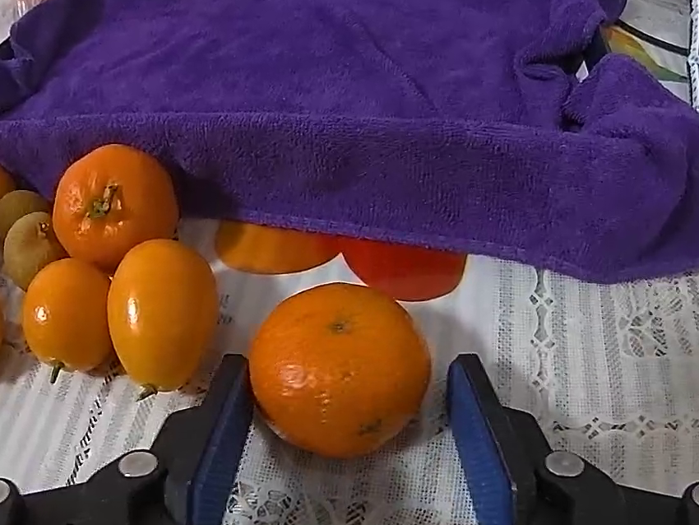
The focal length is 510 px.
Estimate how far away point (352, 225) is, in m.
0.158
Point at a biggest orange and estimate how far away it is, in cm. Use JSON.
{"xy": [338, 360], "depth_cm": 10.2}
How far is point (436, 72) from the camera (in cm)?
20.9
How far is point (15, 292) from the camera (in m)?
0.162
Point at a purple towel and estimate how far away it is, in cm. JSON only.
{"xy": [379, 85], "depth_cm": 20.4}
